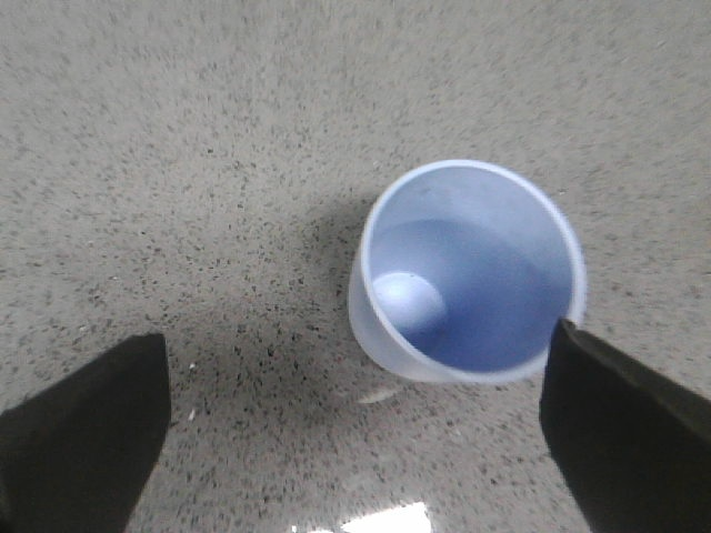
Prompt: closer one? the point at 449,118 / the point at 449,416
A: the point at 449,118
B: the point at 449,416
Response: B: the point at 449,416

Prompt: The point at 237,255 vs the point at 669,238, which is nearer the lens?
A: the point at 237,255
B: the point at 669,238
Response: A: the point at 237,255

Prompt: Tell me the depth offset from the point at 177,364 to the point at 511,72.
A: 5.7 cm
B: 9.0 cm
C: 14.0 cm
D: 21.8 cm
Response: B: 9.0 cm

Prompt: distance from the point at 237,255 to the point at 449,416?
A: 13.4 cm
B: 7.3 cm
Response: A: 13.4 cm

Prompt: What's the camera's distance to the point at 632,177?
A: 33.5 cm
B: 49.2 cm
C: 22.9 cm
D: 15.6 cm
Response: A: 33.5 cm

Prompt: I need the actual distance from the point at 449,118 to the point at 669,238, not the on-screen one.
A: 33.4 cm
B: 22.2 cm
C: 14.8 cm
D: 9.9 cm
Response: C: 14.8 cm

